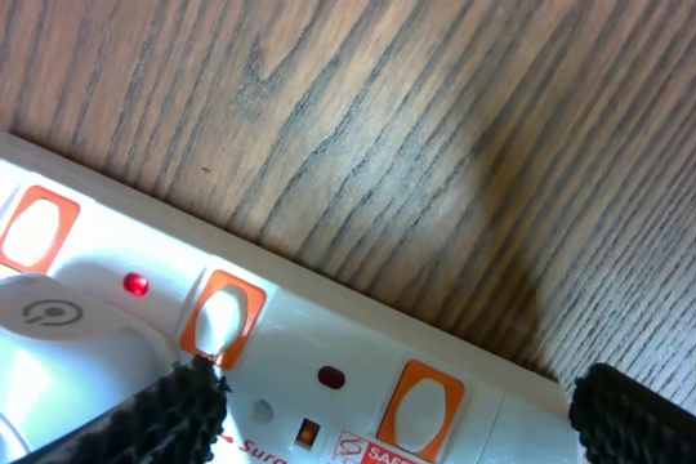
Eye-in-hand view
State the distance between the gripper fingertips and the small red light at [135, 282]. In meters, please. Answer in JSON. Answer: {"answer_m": 0.072}
